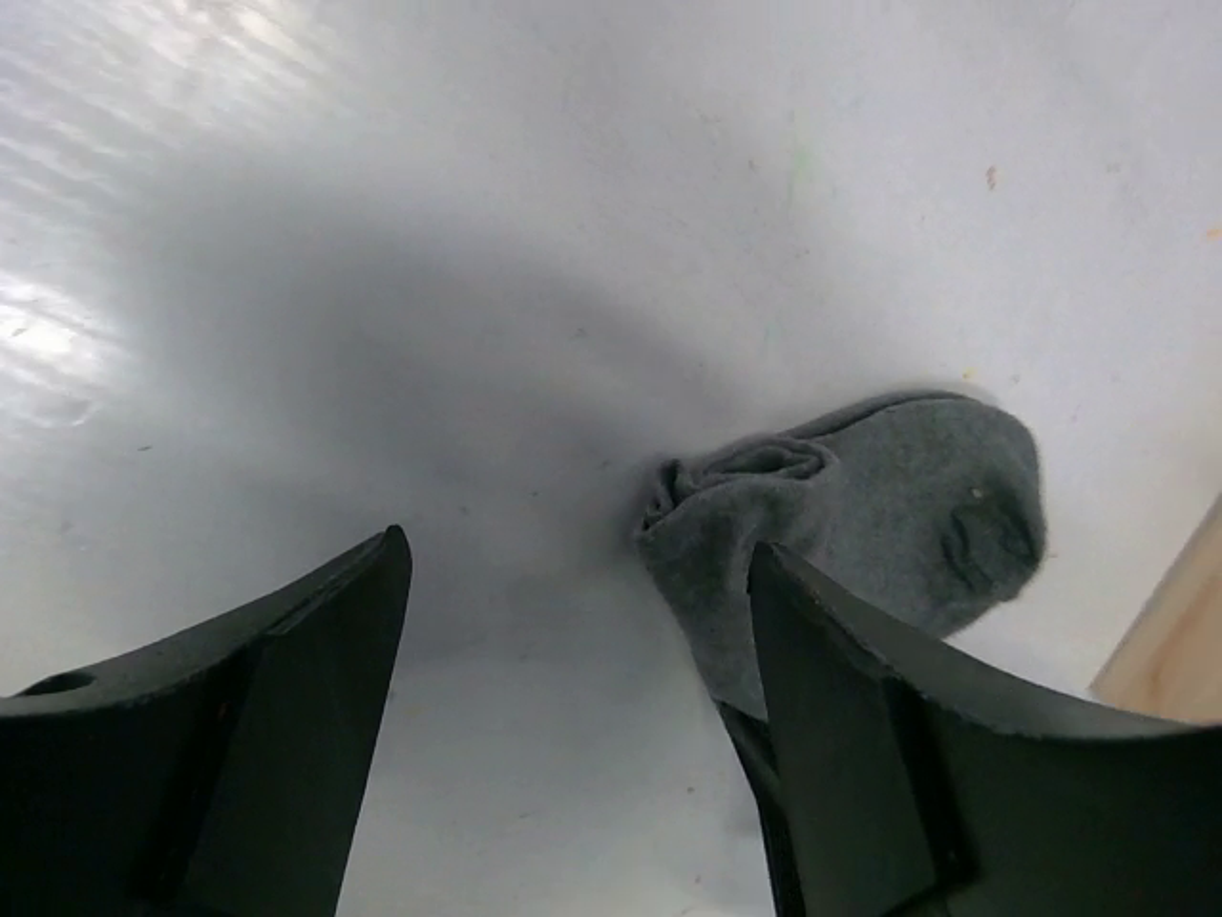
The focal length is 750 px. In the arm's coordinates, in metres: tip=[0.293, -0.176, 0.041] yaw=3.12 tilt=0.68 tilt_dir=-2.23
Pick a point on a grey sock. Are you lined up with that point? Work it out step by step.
Grey sock: pixel (905, 495)
Spot straight below the gripper: (523, 492)
Gap right in the image ≈ 0.114 m
Gap up in the image ≈ -0.017 m
Image right, in the arm's axes = (cos(yaw), sin(yaw)) = (cos(3.12), sin(3.12)) = (-1.000, 0.022)
Image up, in the arm's axes = (-sin(yaw), cos(yaw)) = (-0.022, -1.000)
Move = gap right · image right + gap up · image up = 0.114 · (-1.000, 0.022) + (-0.017) · (-0.022, -1.000) = (-0.114, 0.020) m
New position = tip + move = (0.293, -0.176) + (-0.114, 0.020) = (0.179, -0.156) m
Distance to move = √((-0.114)² + 0.020²) = 0.116 m
Lined up (within 0.02 m)? 0.116 ≥ 0.02, so no
